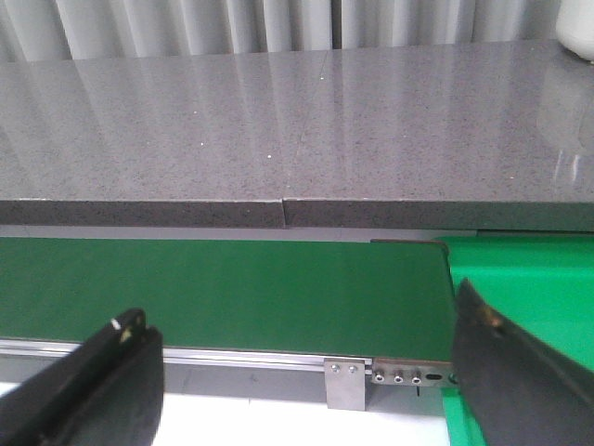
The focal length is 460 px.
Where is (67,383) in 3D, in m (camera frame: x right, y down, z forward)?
(-0.039, 0.029, 0.079)

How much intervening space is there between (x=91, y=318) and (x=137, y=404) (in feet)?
1.220

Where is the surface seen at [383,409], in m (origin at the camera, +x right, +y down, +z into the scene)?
(0.080, 0.176, 0.412)

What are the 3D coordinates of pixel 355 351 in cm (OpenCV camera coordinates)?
(5.1, 11.6, 38.1)

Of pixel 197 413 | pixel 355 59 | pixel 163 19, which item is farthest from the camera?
pixel 163 19

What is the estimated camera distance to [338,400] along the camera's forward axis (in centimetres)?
40.8

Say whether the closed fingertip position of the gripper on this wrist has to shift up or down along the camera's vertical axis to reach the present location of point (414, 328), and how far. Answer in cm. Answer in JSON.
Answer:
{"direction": "down", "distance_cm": 6.8}

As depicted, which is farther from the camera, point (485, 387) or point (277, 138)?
point (277, 138)

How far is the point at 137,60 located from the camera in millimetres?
1090

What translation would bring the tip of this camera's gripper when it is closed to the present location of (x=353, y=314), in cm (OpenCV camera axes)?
(5.0, 6.0, 29.7)

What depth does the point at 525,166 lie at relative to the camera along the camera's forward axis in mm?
549

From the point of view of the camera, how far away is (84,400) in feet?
0.266

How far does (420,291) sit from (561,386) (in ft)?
1.204

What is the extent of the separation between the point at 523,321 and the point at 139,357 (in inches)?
18.50

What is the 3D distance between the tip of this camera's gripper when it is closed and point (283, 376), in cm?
35.6

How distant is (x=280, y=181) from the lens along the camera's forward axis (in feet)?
1.864

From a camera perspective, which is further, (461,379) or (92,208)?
(92,208)

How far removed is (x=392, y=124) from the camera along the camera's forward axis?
681 millimetres

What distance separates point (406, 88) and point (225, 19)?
0.516m

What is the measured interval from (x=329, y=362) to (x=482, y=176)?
300mm

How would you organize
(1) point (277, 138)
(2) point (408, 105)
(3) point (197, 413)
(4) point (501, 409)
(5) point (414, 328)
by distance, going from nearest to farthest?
(4) point (501, 409) < (5) point (414, 328) < (3) point (197, 413) < (1) point (277, 138) < (2) point (408, 105)

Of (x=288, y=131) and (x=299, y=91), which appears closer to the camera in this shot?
(x=288, y=131)

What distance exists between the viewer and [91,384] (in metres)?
0.083

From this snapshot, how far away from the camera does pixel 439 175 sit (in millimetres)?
549

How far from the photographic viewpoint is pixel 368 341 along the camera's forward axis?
38.8 centimetres

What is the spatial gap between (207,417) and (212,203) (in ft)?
0.773

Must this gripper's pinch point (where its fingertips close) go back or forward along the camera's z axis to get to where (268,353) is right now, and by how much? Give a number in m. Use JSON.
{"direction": "forward", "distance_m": 0.271}
